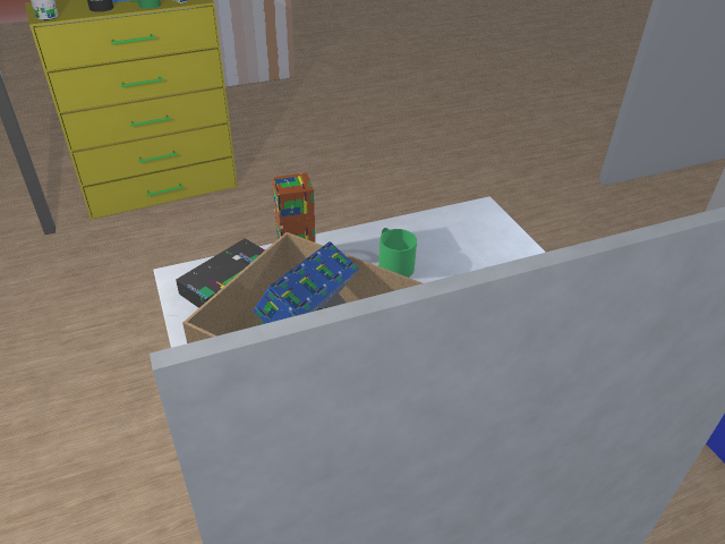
the box at (295, 205) depth from viewpoint (m) = 1.24
further back: the mug at (398, 258) or pixel (441, 459) = mug at (398, 258)
depth to pixel (59, 31) (m) = 2.28
pixel (303, 205) depth from viewpoint (m) = 1.24
farther from viewpoint pixel (11, 371) vs pixel (232, 295) = pixel (11, 371)
farther from viewpoint pixel (266, 209) vs pixel (342, 263) = pixel (266, 209)
true distance the box at (295, 205) to the mug at (398, 258) (m) = 0.24
